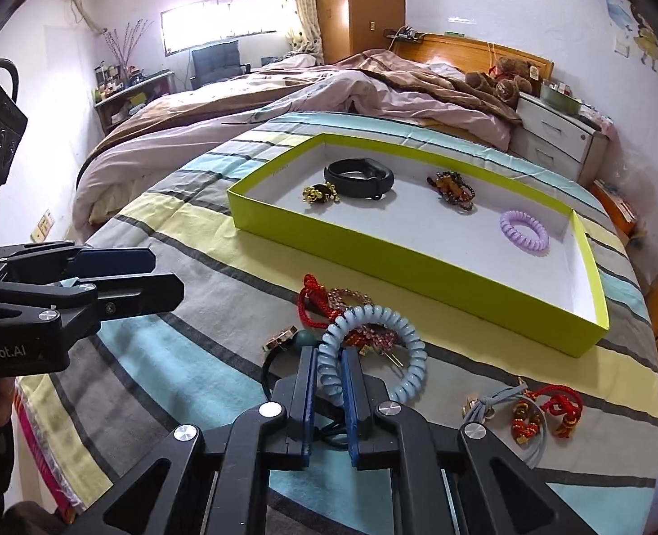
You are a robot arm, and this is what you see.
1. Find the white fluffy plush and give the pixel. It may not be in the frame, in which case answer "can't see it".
can't see it
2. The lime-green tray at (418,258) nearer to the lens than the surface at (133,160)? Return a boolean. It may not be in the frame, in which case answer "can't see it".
true
